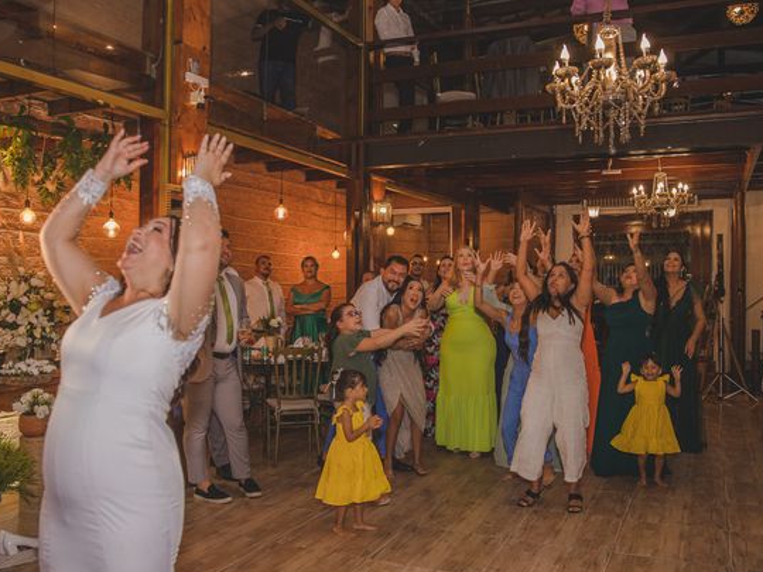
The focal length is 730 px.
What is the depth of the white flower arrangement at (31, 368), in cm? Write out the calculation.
Opposite edges: (1, 367), (57, 367)
Physical span ≈ 35.8 cm
Span in the image = 57 − 1 = 56 px
Distance = focal length × physical span ÷ span in the image = 730 × 35.8 ÷ 56 = 466.7 cm
